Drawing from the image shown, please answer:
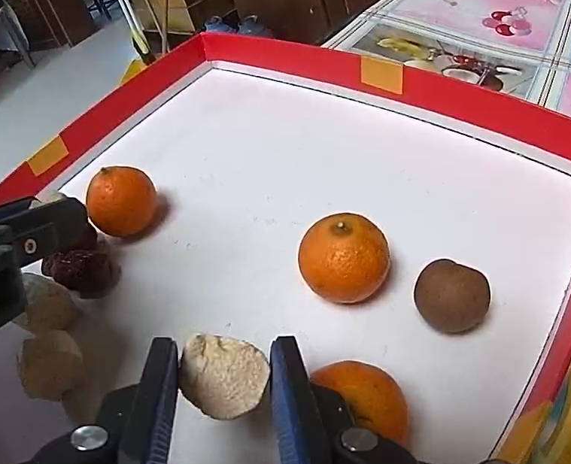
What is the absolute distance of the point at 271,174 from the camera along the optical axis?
0.724 ft

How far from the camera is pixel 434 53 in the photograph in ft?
0.946

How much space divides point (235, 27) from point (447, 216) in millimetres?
1646

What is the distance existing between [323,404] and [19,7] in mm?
4205

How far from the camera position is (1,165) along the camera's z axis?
2.061m

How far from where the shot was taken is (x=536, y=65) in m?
0.262

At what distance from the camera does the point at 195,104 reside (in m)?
0.278

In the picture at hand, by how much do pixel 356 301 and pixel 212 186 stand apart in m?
0.100

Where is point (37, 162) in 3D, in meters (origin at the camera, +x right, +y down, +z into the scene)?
(-0.139, -0.041, 0.234)

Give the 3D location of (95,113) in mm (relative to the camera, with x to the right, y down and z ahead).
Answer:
(-111, -71, 254)

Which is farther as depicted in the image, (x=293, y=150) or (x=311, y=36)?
(x=311, y=36)

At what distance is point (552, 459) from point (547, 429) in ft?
0.035

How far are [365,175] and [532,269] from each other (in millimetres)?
86

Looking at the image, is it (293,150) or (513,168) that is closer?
(513,168)

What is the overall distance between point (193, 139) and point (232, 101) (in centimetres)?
4.0

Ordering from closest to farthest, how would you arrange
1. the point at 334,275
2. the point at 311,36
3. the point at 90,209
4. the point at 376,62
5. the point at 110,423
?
1. the point at 110,423
2. the point at 334,275
3. the point at 90,209
4. the point at 376,62
5. the point at 311,36

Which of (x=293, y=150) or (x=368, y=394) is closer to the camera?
(x=368, y=394)

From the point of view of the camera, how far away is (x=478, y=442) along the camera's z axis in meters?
0.125

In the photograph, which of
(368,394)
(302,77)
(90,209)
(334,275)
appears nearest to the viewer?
(368,394)

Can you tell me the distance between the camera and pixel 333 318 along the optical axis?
163 mm

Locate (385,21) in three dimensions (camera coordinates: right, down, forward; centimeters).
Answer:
(8.0, -15.9, 32.2)

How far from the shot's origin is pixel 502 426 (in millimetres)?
127

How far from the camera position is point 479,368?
5.55 inches
